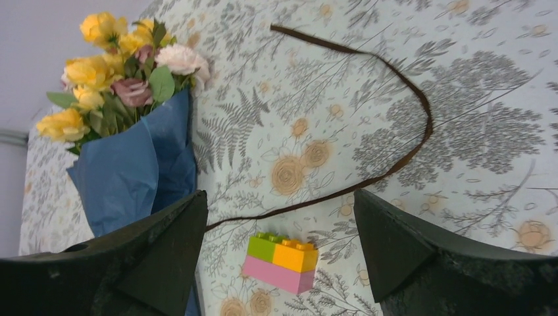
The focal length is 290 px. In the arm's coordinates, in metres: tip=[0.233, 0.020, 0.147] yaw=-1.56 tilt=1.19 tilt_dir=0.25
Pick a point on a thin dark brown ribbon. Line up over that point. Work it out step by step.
Thin dark brown ribbon: at (289, 32)
Where the gripper would land: (361, 212)
Gap right in the picture ≈ -0.074 m
Gap up in the picture ≈ 0.228 m
Picture right, in the arm's axes = (cos(yaw), sin(yaw)) = (cos(-1.56), sin(-1.56)) = (0.011, -1.000)
Picture up, in the arm's axes = (-sin(yaw), cos(yaw)) = (1.000, 0.011)
Move = gap right · picture right + gap up · picture up = -0.074 · (0.011, -1.000) + 0.228 · (1.000, 0.011) = (0.227, 0.077) m
New position = tip + move = (0.233, 0.020) + (0.227, 0.077) = (0.460, 0.097) m
Distance to move = √(0.227² + 0.077²) = 0.240 m
Lined up before the move (within 0.02 m)? 0.240 ≥ 0.02, so no
